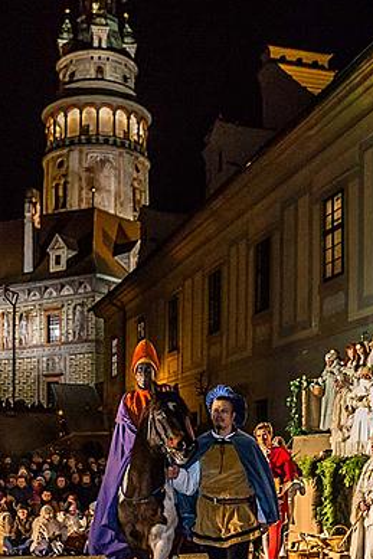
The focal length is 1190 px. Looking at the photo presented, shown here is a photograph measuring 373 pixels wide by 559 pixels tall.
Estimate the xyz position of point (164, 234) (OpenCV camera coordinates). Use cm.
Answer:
(-82, -172, 4526)

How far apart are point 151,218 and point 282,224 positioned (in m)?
20.1

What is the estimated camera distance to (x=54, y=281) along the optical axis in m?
71.5

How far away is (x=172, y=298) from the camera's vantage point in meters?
36.5

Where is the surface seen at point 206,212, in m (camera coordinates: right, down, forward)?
(0.52, -1.73, 30.85)

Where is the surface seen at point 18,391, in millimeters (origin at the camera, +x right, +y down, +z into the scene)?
(-10250, 6792, 72450)

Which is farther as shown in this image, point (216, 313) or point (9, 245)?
point (9, 245)

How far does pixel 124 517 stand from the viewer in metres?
10.4

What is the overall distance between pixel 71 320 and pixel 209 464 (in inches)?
2408

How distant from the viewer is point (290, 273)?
25.3 meters

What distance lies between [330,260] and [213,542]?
47.2ft

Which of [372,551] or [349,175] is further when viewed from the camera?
[349,175]

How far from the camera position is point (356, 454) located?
55.4 ft

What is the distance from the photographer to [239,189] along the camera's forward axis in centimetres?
2812

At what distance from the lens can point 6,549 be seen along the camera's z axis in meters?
22.1

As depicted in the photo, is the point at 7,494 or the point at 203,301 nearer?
the point at 7,494

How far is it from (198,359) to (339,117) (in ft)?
39.8

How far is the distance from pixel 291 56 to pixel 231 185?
418cm

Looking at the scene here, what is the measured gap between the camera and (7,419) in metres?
38.6

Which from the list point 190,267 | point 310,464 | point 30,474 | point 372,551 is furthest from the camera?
point 190,267

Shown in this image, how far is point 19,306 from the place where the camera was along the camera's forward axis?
2871 inches

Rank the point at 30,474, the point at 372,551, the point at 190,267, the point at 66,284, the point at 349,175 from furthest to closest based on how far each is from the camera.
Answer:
the point at 66,284 > the point at 190,267 > the point at 30,474 > the point at 349,175 > the point at 372,551

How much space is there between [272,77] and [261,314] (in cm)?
646
